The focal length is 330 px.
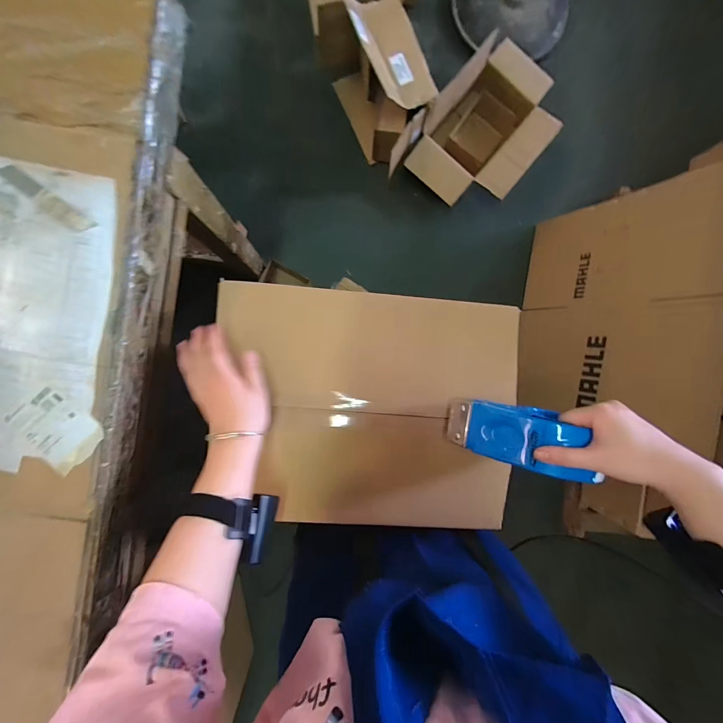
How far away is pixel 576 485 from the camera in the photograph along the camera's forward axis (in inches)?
42.90

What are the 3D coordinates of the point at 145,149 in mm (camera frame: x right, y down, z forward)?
(-228, -224, 352)

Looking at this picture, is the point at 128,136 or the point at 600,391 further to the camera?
the point at 600,391

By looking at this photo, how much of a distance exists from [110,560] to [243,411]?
9.05 inches

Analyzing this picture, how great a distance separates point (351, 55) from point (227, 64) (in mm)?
393

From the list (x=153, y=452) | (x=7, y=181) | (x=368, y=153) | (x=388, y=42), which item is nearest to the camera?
(x=7, y=181)

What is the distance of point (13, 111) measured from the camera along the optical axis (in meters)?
0.339

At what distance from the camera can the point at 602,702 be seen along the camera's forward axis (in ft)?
0.613

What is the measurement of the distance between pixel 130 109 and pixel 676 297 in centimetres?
101.4

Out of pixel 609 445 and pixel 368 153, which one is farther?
pixel 368 153

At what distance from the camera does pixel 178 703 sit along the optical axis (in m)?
0.218

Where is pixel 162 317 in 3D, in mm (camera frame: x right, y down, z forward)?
(-308, -68, 517)

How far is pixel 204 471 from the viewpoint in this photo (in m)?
0.341

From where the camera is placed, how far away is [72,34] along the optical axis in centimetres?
34.1

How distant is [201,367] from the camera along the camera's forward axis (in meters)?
0.381

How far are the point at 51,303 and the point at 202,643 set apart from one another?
0.348m

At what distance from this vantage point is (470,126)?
1045mm

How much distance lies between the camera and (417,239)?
1.100m

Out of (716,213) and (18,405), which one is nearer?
(18,405)

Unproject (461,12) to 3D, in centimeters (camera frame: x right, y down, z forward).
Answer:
(31.8, -111.1, 106.1)

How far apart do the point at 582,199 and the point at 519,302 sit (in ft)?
1.413

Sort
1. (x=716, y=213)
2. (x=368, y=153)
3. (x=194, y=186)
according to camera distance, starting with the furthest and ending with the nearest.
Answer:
1. (x=368, y=153)
2. (x=716, y=213)
3. (x=194, y=186)

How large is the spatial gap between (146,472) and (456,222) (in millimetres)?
1028
